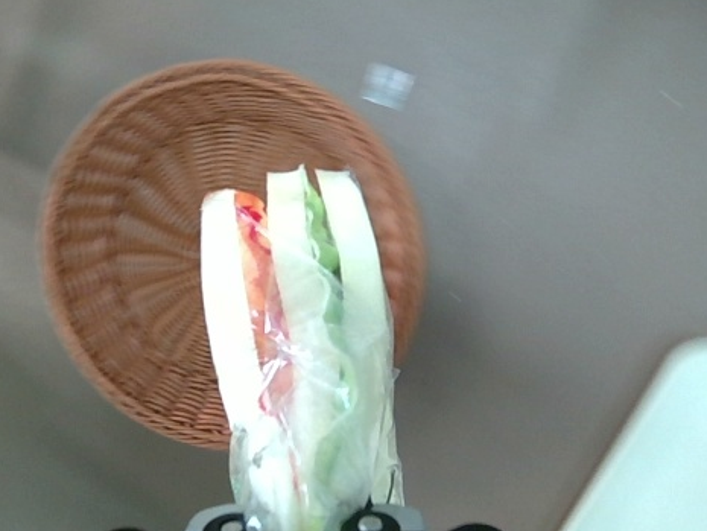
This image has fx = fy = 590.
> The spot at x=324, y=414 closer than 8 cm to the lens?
No
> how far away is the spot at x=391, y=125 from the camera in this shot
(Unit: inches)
Around 18.3 in.
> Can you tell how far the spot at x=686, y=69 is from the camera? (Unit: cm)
It's about 43.6 cm away.
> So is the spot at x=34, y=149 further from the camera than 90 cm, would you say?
No
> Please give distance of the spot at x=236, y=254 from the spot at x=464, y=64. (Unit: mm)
Estimated: 340 mm.
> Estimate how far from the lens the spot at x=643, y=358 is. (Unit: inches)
I'd say 18.5 in.
